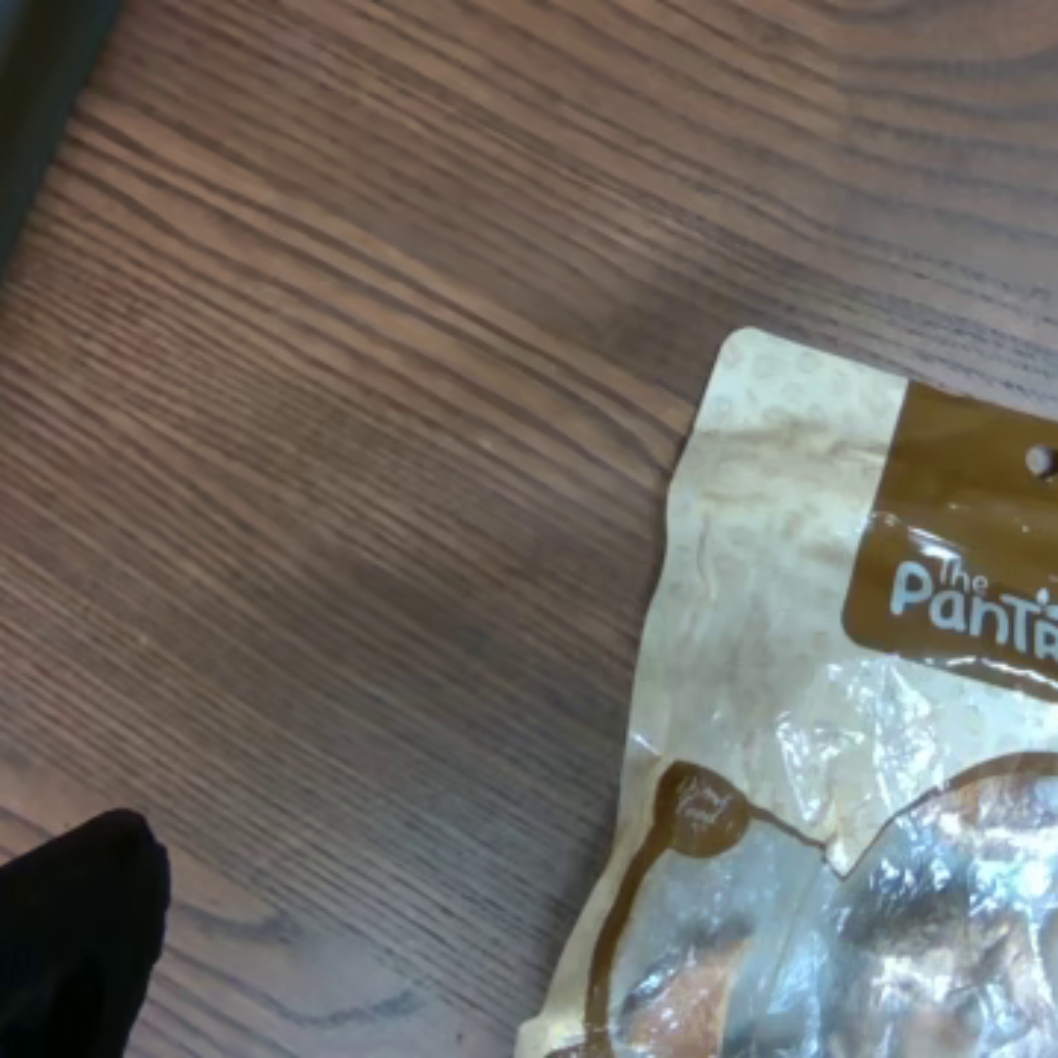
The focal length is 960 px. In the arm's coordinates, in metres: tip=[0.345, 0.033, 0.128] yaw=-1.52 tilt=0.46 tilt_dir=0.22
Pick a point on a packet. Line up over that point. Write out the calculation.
Packet: pixel (1012, 633)
Going straight down, the gripper lands at: (690, 682)
Error right in the picture ≈ 0.067 m
Error up in the picture ≈ 0.013 m
Picture right, in the arm's axes = (cos(yaw), sin(yaw)) = (cos(-1.52), sin(-1.52)) = (0.051, -0.999)
Picture up, in the arm's axes = (-sin(yaw), cos(yaw)) = (0.999, 0.051)
Move = error right × picture right + error up × picture up = 0.067 × (0.051, -0.999) + 0.013 × (0.999, 0.051) = (0.016, -0.066) m
New position = tip + move = (0.345, 0.033) + (0.016, -0.066) = (0.361, -0.033) m
Distance to move = √(0.016² + (-0.066)²) = 0.068 m
Lined up before moving (within 0.02 m)? 0.068 ≥ 0.02, so no
